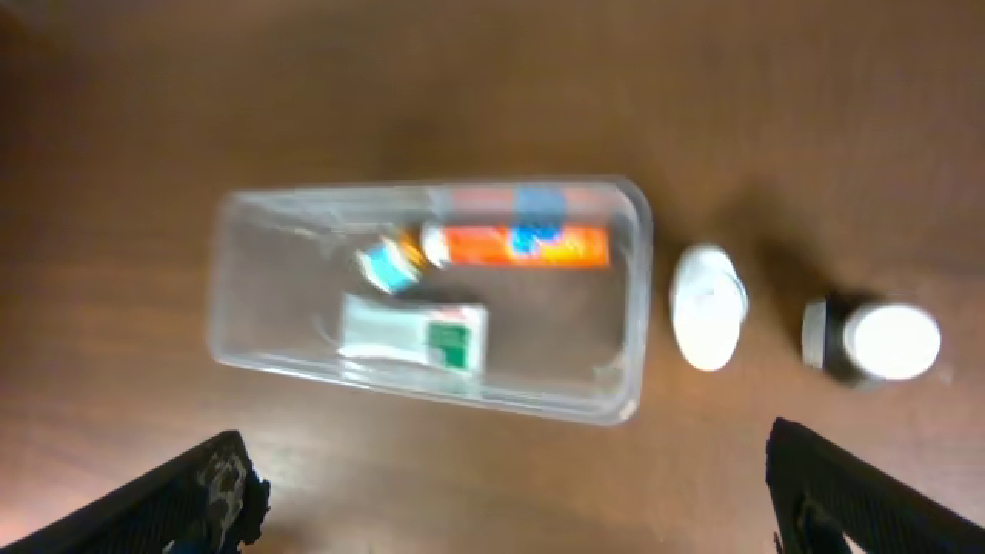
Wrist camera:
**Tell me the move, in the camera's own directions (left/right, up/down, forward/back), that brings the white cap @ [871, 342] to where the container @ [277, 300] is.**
Left by 37.0cm; up by 0.4cm; forward by 27.6cm

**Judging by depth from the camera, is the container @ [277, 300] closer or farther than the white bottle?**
Farther

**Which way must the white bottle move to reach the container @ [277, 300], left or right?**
Left

